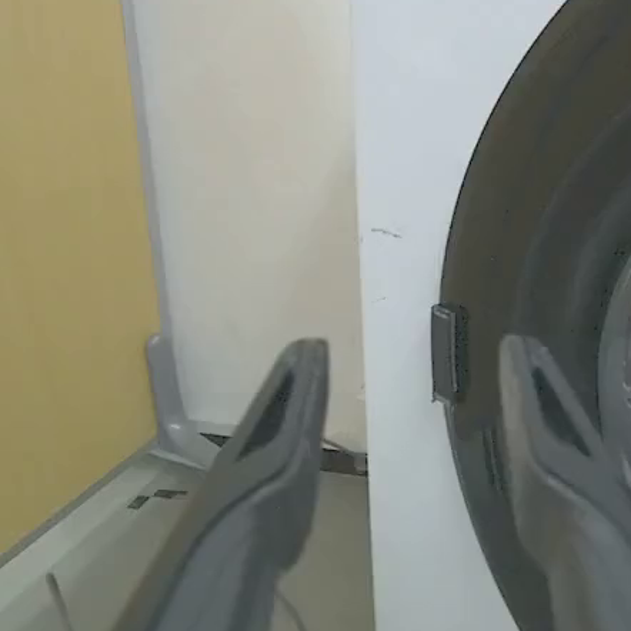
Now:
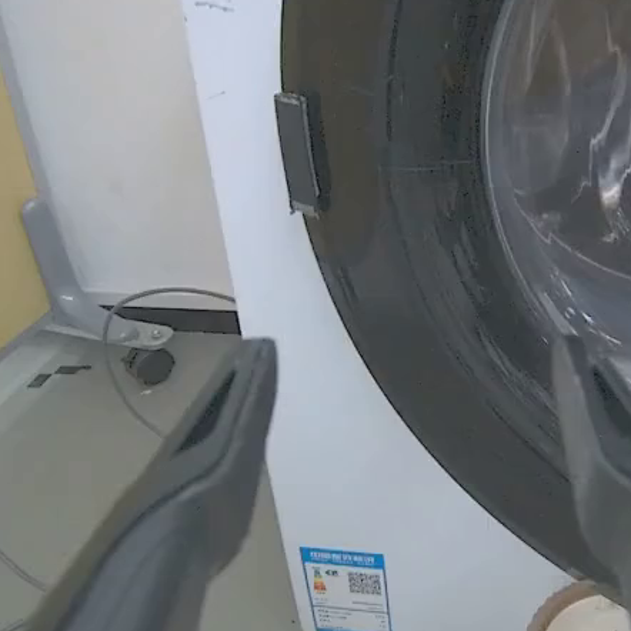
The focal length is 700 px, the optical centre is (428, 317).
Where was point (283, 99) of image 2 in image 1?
[437, 313]
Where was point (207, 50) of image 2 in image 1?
[376, 266]
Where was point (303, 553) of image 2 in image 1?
out of view
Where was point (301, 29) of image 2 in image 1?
[462, 262]
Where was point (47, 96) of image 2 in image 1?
[182, 245]
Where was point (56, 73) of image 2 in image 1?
[193, 227]
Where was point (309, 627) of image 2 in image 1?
out of view
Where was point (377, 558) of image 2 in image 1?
out of view
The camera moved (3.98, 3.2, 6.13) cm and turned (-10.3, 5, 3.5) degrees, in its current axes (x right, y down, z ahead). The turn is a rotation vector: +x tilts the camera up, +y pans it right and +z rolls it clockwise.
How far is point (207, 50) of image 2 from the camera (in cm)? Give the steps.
Match in image 1: (376, 266)
Lens distortion: small
With the camera's turn undone = (376, 266) rotated by (10.3, -5, -3.5) degrees = (304, 141)
Shift in x = 304 - 207 = 97 px
Pixels from centre = 304 - 428 = -124 px
Depth = (focal length * move right - pixels from centre * move ahead) / shift = (700 * 3.98 - (-124) * 6.13) / 97 = (2786 - (-760.12)) / 97 = 3546.12 / 97 = 36.6 cm
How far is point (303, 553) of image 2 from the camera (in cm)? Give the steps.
Match in image 1: out of view, so can't triangulate
Depth by eye ~ 55.5 cm
